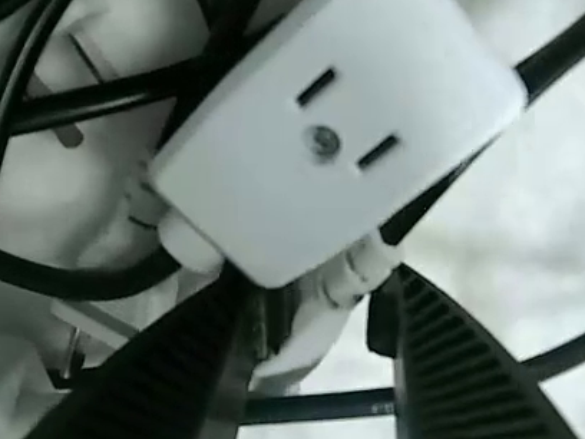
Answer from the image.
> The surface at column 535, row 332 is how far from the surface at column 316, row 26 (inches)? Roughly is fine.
~3 inches
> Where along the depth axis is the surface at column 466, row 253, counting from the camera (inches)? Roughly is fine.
About 5 inches from the camera.
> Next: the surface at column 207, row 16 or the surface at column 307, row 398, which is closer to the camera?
The surface at column 207, row 16 sits closer.
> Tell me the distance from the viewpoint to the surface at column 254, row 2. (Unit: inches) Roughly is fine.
Approximately 4 inches.
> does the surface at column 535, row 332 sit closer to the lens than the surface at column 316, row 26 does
Nope.
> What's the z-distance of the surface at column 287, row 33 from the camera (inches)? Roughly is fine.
It's roughly 3 inches from the lens.
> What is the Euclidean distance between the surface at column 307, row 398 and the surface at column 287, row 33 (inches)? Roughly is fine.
roughly 3 inches
